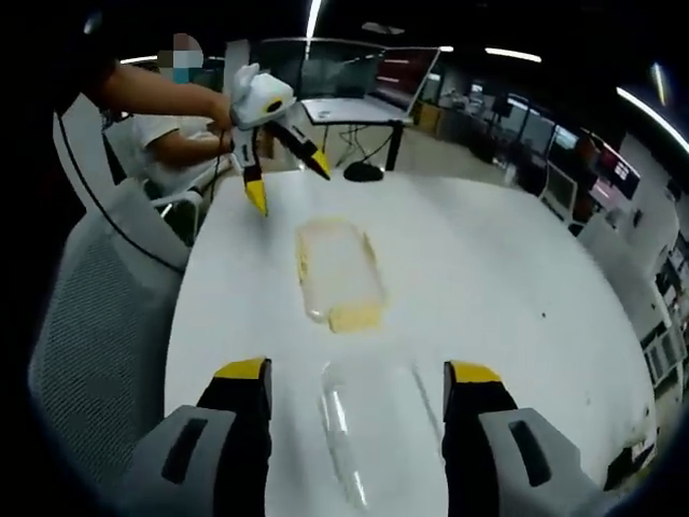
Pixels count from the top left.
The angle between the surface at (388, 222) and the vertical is 90°.
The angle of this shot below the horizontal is 45°.
